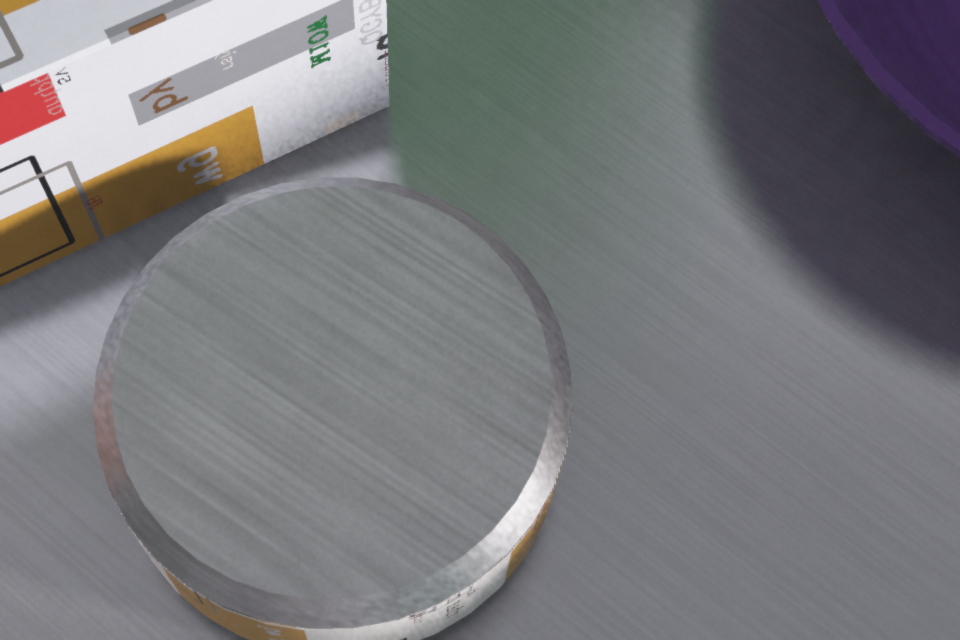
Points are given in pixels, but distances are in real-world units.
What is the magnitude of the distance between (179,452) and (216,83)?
2.81 inches

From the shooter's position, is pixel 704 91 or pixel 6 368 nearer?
pixel 6 368

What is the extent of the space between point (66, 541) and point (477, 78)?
0.130 metres

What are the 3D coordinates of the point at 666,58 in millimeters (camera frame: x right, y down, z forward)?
(41, -57, 341)

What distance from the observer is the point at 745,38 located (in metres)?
0.344

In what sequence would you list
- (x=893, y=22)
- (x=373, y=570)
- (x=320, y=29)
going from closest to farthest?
(x=373, y=570) < (x=320, y=29) < (x=893, y=22)

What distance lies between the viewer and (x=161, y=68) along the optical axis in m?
0.277

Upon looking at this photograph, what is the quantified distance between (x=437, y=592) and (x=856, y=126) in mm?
145

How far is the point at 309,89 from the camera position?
0.310 m

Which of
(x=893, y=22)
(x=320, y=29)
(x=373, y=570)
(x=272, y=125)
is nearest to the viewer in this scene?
(x=373, y=570)

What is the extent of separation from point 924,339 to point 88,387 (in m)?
0.169

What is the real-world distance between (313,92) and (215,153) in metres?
0.023

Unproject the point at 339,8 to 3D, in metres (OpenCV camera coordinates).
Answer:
(-0.026, -0.058, 0.290)

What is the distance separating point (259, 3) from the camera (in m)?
0.276

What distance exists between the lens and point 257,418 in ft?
0.884

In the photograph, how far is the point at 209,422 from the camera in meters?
0.269

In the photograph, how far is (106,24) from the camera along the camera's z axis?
0.867 ft

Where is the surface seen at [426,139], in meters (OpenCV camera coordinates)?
(-0.011, -0.039, 0.331)

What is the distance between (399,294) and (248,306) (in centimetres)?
2.7

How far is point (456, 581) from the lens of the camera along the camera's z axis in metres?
0.263

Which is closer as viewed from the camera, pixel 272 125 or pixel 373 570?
pixel 373 570

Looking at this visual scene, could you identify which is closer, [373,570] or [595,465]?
[373,570]

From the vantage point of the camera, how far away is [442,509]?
26.5 cm
